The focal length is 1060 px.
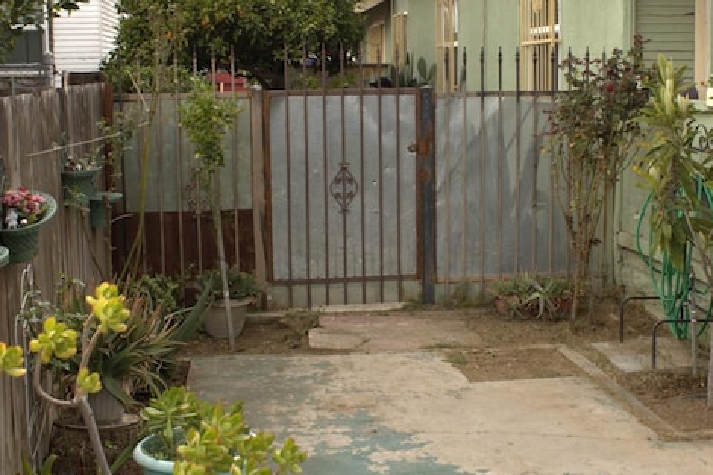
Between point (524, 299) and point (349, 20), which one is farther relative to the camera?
point (349, 20)

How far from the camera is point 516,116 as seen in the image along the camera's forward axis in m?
8.52

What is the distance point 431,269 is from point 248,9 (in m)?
6.57

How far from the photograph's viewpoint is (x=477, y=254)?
869 cm

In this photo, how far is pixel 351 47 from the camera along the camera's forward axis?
51.1 feet

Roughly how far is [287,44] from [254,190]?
6061 mm

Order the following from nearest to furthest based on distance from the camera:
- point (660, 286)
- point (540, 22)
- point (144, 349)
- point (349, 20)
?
point (144, 349) → point (660, 286) → point (540, 22) → point (349, 20)

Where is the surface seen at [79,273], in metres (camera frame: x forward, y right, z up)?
(6.54, -1.68, -0.22)

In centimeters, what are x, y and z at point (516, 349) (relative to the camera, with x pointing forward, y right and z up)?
(740, 112, -78)

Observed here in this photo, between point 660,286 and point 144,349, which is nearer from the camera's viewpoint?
point 144,349

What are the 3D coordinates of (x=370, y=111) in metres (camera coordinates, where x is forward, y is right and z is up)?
(8.42, 0.11, 1.00)

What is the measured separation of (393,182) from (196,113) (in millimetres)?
1814

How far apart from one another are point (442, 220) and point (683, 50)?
91.0 inches

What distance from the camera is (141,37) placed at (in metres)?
12.8

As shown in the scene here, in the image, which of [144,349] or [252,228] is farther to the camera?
[252,228]

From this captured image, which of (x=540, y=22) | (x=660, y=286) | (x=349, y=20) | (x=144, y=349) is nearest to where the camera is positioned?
(x=144, y=349)

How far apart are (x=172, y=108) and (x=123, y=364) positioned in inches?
131

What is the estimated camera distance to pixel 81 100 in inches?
273

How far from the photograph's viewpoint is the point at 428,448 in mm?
5512

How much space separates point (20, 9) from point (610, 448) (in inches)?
151

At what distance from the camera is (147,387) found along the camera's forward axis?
6044mm

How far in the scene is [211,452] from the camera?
2.57m

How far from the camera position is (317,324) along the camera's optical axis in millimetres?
8220
